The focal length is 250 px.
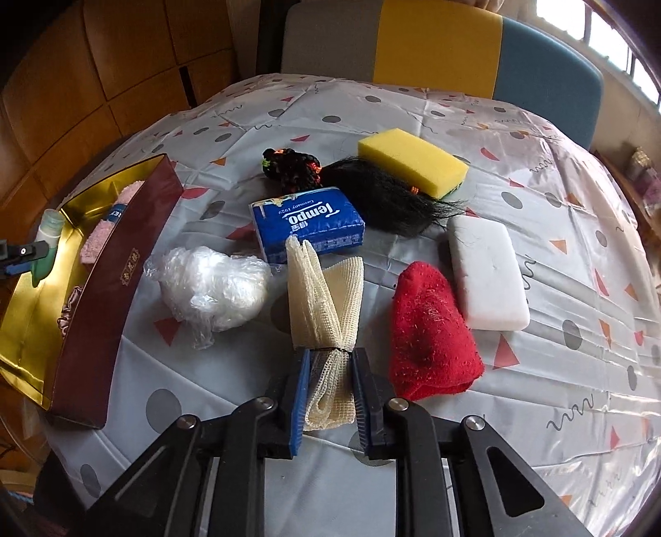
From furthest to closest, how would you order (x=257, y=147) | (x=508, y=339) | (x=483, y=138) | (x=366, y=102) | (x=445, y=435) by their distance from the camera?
(x=366, y=102) → (x=483, y=138) → (x=257, y=147) → (x=508, y=339) → (x=445, y=435)

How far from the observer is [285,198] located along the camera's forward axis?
0.601 feet

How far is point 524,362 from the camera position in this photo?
0.459ft

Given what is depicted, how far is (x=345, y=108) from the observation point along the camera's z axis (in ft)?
1.203

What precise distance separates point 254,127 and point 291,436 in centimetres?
40.9

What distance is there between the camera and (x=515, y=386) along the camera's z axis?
0.434ft

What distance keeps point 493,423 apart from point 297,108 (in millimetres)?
504

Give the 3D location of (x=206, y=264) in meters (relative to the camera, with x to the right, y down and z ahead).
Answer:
(-0.071, -0.014, 0.137)

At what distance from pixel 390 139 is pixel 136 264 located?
0.921ft

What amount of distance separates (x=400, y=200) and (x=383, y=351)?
0.116 metres

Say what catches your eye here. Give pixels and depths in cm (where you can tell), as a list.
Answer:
- dark multicoloured scrunchie (291, 167): 20.5 cm
- yellow sponge (413, 161): 21.2 cm
- black hairpiece (384, 194): 18.6 cm
- red fuzzy cloth (429, 331): 12.4 cm
- cream mesh cloth (326, 296)
- crumpled clear plastic bag (210, 287)

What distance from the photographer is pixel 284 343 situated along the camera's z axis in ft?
0.511

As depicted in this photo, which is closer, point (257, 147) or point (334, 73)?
point (257, 147)

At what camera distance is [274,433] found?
6.8cm

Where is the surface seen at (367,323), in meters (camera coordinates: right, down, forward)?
(0.025, 0.023, 0.162)

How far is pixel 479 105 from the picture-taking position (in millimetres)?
420

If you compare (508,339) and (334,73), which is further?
(334,73)

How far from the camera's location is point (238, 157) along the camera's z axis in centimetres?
27.8
